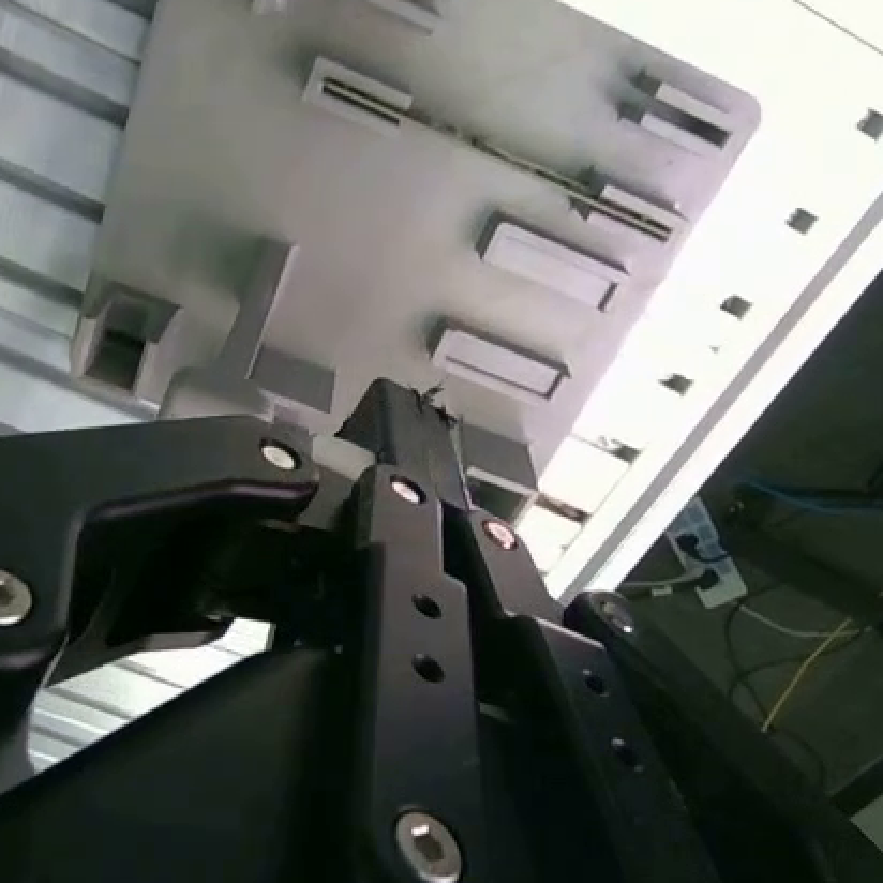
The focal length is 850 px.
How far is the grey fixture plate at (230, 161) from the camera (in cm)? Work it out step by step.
Actual size ~ 21.4 cm
Edge pixels: (133, 104), (654, 284)
Apparent size = sqrt((654 - 133)**2 + (284 - 104)**2) = 551 px
Distance = focal length * actual size / apparent size = 850 * 21.4 / 551 = 33.0 cm
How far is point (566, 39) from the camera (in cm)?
29.6
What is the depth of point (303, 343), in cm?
36.1
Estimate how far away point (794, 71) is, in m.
0.31
